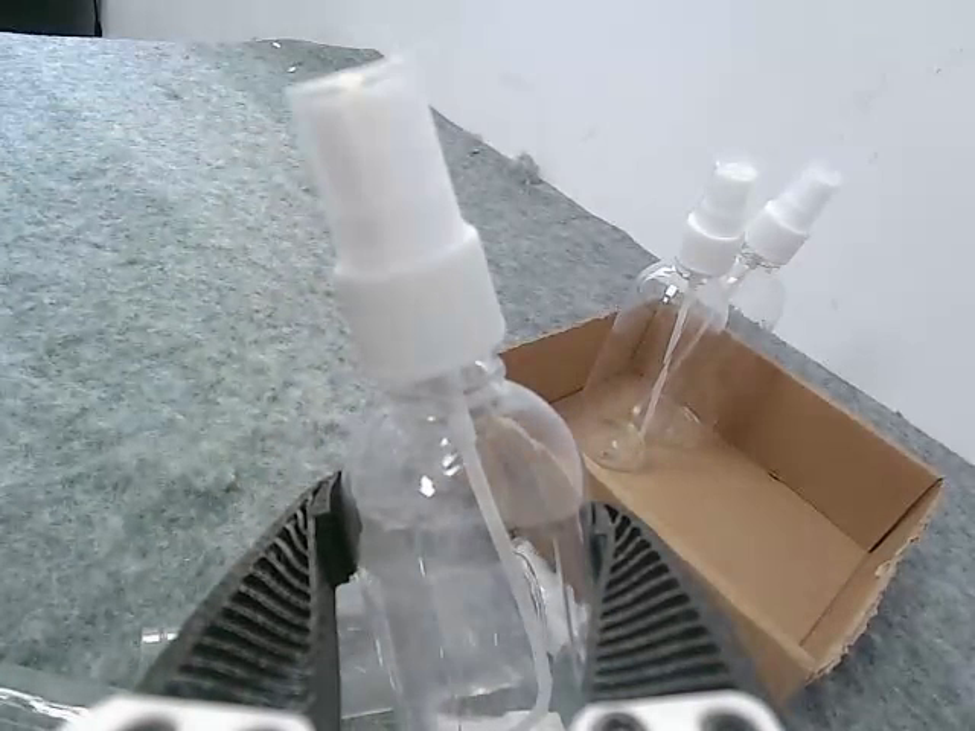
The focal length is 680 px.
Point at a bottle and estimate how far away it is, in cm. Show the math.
Pixel: (675, 308)
Endpoints: (631, 292), (712, 334)
Size in the image = √((712 - 631)² + (334 - 292)²) = 91 px
True size ≈ 3.9 cm
Depth = focal length × true size / size in the image = 680 × 3.9 / 91 = 29.1 cm
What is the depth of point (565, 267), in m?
0.490
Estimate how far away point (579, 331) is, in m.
0.334
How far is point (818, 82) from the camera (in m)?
0.434
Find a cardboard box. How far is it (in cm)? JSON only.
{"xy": [794, 510], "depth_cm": 34.1}
